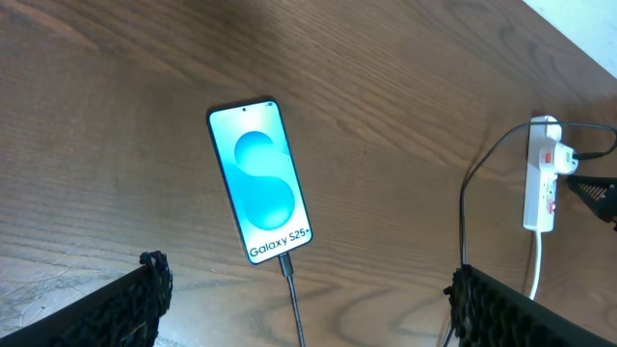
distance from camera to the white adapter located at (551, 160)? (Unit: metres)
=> Around 0.508 m.
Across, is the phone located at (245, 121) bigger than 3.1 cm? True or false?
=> true
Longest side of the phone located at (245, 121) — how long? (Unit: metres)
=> That's around 0.160 m.
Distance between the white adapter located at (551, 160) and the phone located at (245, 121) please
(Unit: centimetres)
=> roughly 50.2 cm
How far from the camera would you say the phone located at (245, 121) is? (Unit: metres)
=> I'd say 0.308 m.
